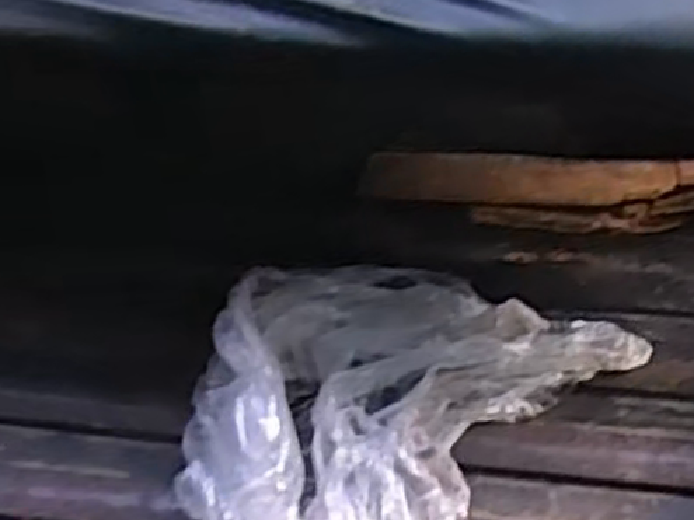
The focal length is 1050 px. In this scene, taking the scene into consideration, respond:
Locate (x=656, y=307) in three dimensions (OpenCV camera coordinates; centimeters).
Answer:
(33.0, 5.1, 108.6)

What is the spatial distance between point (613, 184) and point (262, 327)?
436 millimetres

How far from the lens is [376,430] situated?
98.1 cm

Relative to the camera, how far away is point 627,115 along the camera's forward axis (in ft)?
3.866

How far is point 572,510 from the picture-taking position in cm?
94.0

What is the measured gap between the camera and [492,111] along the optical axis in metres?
1.241

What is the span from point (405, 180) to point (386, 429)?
0.375 meters

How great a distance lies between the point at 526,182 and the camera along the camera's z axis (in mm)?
1210

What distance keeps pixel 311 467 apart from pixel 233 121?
0.456m

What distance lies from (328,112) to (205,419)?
431mm

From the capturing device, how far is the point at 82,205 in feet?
4.233

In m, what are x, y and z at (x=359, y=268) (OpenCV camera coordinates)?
(0.015, 0.010, 1.126)

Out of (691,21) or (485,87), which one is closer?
(691,21)

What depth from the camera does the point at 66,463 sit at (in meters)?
1.063

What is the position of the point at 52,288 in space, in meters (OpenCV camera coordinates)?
(-0.344, 0.035, 1.266)

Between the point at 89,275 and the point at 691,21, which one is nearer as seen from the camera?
the point at 691,21

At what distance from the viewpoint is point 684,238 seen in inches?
44.14

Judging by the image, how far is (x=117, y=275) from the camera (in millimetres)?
1279

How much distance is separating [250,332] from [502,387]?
25.5 cm

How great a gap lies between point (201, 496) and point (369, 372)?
0.210m
